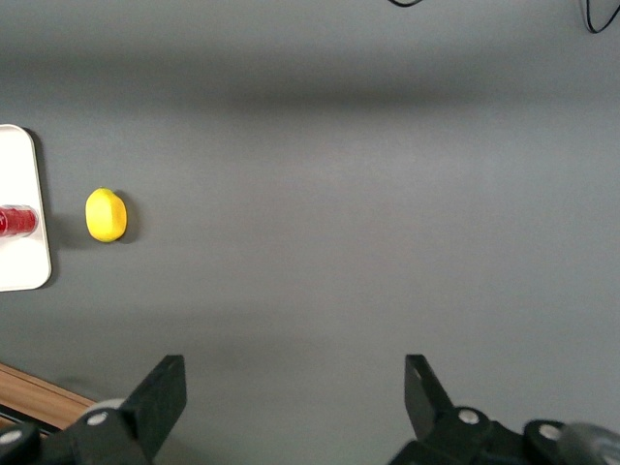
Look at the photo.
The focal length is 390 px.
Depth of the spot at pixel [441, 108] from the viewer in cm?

56.9 cm

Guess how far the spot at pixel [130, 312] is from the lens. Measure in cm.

60.3 cm

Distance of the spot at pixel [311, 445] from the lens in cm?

64.0 cm

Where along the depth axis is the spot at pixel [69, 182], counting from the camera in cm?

57.7 cm

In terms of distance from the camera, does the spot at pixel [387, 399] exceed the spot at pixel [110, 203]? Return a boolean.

True

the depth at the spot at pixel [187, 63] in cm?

55.9 cm

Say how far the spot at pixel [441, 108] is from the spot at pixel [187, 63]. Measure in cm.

37.6 cm

